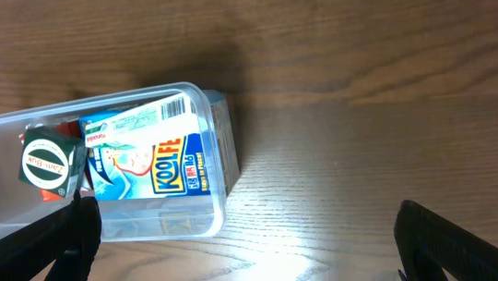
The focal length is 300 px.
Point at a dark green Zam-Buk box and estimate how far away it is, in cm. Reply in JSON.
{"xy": [53, 151], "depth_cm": 32.0}
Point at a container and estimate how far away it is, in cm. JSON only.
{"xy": [1, 205], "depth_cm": 36.2}
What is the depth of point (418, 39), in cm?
28.2
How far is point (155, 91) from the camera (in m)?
0.25
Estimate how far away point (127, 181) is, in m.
0.34
